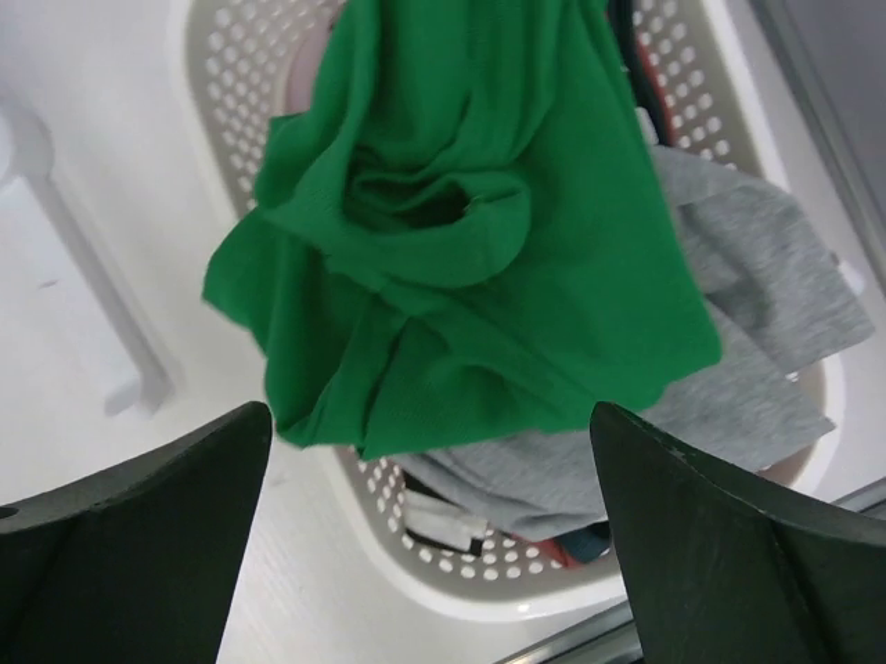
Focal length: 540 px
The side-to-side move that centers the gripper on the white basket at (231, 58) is 0.100 metres left.
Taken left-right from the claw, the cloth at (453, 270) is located 0.007 metres right.
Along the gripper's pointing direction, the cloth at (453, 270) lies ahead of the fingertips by 0.047 metres.
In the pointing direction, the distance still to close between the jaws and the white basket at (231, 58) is 0.195 metres.
